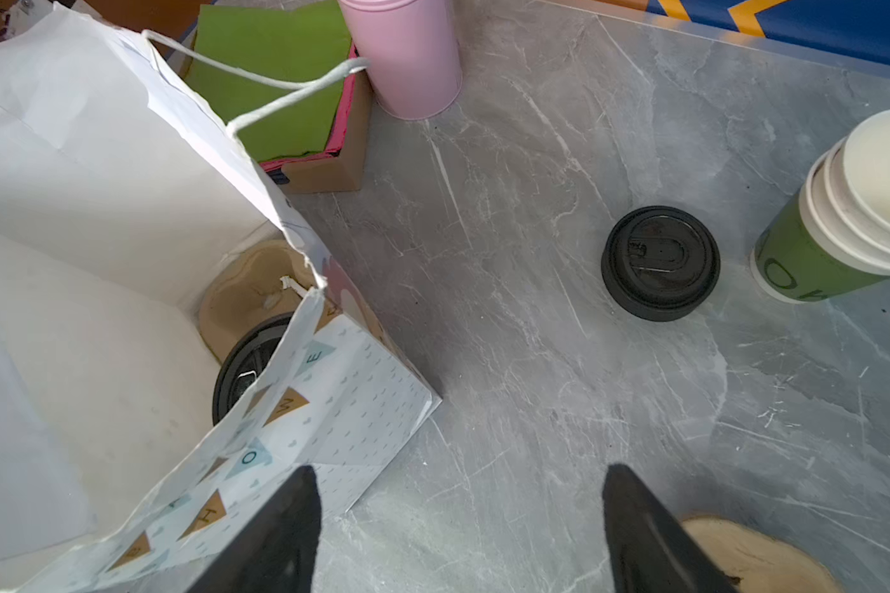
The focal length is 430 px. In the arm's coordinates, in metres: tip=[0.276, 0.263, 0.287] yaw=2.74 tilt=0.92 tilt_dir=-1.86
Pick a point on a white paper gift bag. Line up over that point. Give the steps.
White paper gift bag: pixel (65, 197)
Spot straight below the gripper: (504, 465)
Gap right in the image ~ -0.244 m
Gap up in the image ~ 0.137 m
Image right, in the arm's axes = (cos(yaw), sin(yaw)) = (cos(2.74), sin(2.74)) = (-0.920, 0.391)
Image up, in the arm's axes = (-sin(yaw), cos(yaw)) = (-0.391, -0.920)
Move = gap right * image right + gap up * image up = -0.244 * (-0.920, 0.391) + 0.137 * (-0.391, -0.920) = (0.171, -0.221) m
New position = tip + move = (0.276, 0.263) + (0.171, -0.221) = (0.447, 0.042) m
Distance to move = sqrt(0.171**2 + (-0.221)**2) = 0.279 m
Lined up to begin with (within 0.02 m)? 0.279 >= 0.02, so no
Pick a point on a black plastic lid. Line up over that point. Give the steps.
Black plastic lid: pixel (662, 256)
Spot straight below the gripper: (504, 465)
Gap right in the image ~ 0.136 m
Gap up in the image ~ 0.143 m
Image right, in the arm's axes = (cos(yaw), sin(yaw)) = (cos(2.74), sin(2.74)) = (-0.920, 0.391)
Image up, in the arm's axes = (-sin(yaw), cos(yaw)) = (-0.391, -0.920)
Move = gap right * image right + gap up * image up = 0.136 * (-0.920, 0.391) + 0.143 * (-0.391, -0.920) = (-0.181, -0.078) m
New position = tip + move = (0.276, 0.263) + (-0.181, -0.078) = (0.095, 0.185) m
Distance to move = sqrt((-0.181)**2 + (-0.078)**2) = 0.197 m
Lined up to begin with (within 0.02 m)? 0.197 >= 0.02, so no
